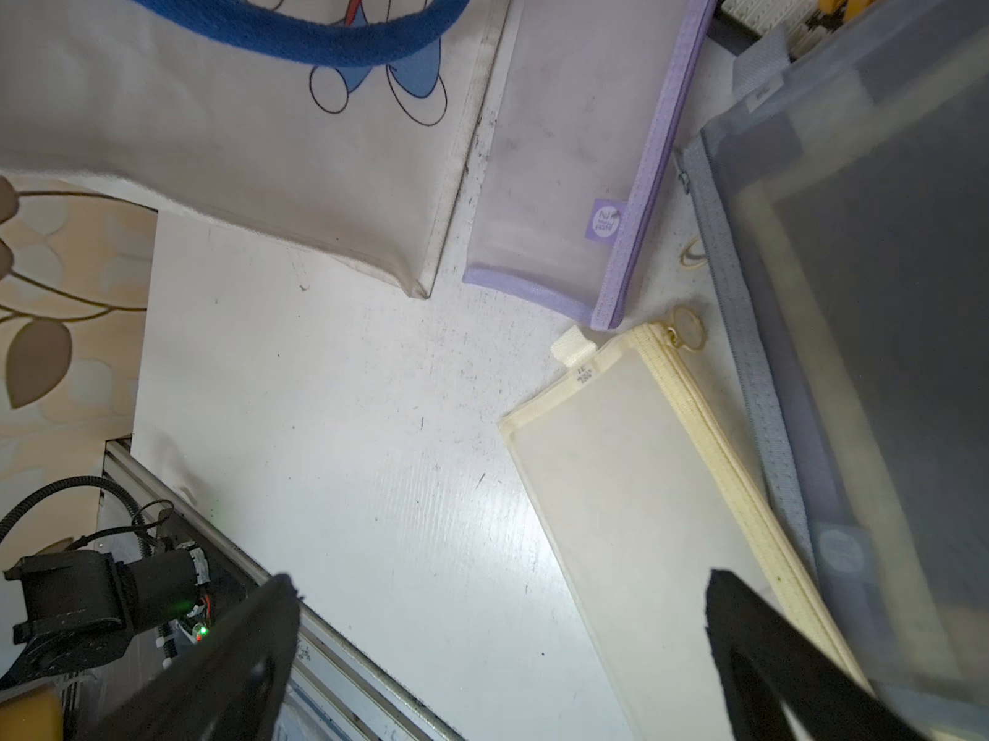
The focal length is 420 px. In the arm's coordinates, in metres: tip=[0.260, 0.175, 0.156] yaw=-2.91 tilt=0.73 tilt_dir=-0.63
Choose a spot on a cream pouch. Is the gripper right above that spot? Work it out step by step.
Cream pouch: at (630, 487)
Where the gripper would land: (635, 482)
Error right in the picture ≈ -0.003 m
Error up in the picture ≈ -0.003 m
Picture right, in the arm's axes = (cos(yaw), sin(yaw)) = (cos(-2.91), sin(-2.91)) = (-0.973, -0.230)
Picture up, in the arm's axes = (-sin(yaw), cos(yaw)) = (0.230, -0.973)
Move = error right * picture right + error up * picture up = -0.003 * (-0.973, -0.230) + (-0.003) * (0.230, -0.973) = (0.002, 0.004) m
Target = tip + move = (0.260, 0.175) + (0.002, 0.004) = (0.262, 0.179) m
Length of the move = sqrt(0.002^2 + 0.004^2) = 0.004 m
Lined up (within 0.02 m)? 0.004 < 0.02, so yes
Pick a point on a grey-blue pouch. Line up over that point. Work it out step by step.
Grey-blue pouch: at (916, 320)
Where the gripper would land: (635, 482)
Error right in the picture ≈ 0.102 m
Error up in the picture ≈ 0.068 m
Picture right, in the arm's axes = (cos(yaw), sin(yaw)) = (cos(-2.91), sin(-2.91)) = (-0.973, -0.230)
Picture up, in the arm's axes = (-sin(yaw), cos(yaw)) = (0.230, -0.973)
Move = error right * picture right + error up * picture up = 0.102 * (-0.973, -0.230) + 0.068 * (0.230, -0.973) = (-0.084, -0.090) m
Target = tip + move = (0.260, 0.175) + (-0.084, -0.090) = (0.176, 0.085) m
Length of the move = sqrt((-0.084)^2 + (-0.090)^2) = 0.123 m
Lined up already (within 0.02 m)? 0.123 >= 0.02, so no
